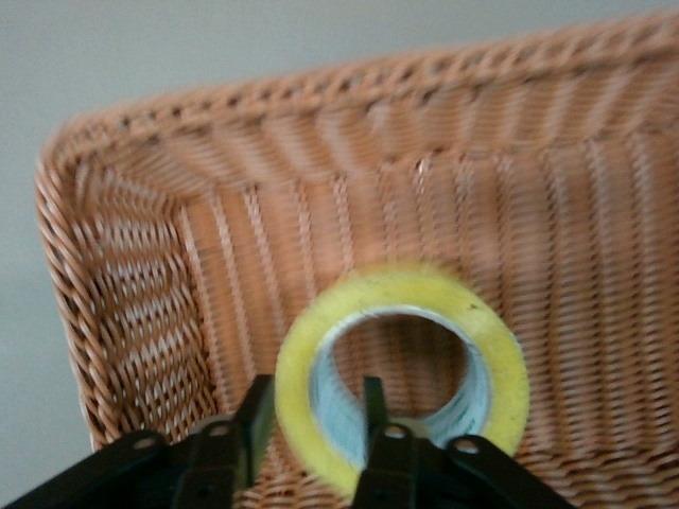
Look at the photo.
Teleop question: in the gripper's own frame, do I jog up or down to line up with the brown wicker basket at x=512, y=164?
Shift up.
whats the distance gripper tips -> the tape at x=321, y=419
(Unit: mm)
About 28 millimetres.
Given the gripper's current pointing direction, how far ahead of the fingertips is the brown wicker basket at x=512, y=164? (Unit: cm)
The brown wicker basket at x=512, y=164 is 6 centimetres ahead.
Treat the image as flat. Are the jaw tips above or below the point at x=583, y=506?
In the image, the jaw tips are above the point at x=583, y=506.
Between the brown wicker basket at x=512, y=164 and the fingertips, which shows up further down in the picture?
The fingertips are further down in the picture.
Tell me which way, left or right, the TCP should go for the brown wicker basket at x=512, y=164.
Right, no doubt.
